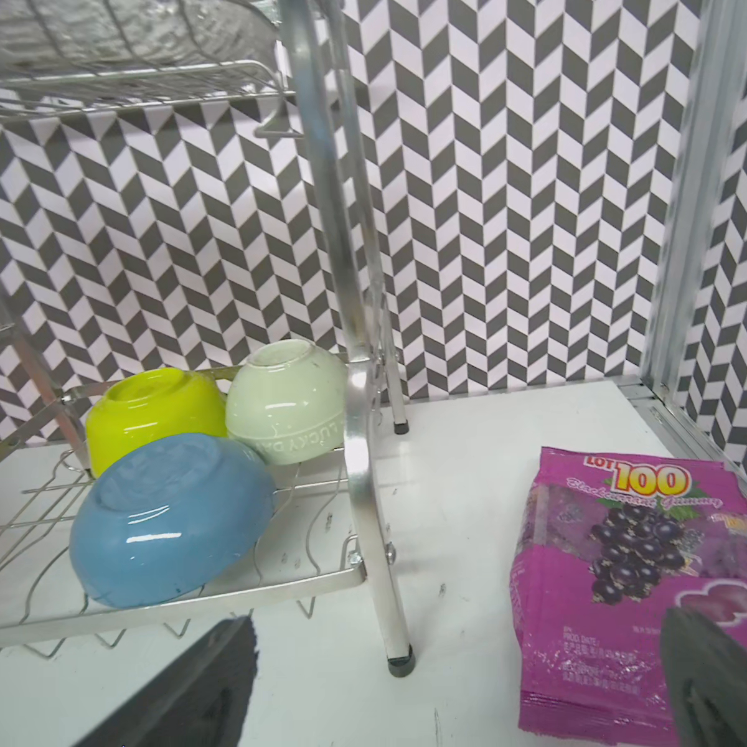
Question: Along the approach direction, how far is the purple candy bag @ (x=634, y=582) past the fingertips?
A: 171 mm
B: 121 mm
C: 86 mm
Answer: C

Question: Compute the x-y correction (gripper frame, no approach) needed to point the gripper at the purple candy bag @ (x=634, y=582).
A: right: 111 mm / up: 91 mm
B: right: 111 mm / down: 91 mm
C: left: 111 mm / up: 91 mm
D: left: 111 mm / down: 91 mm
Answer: B

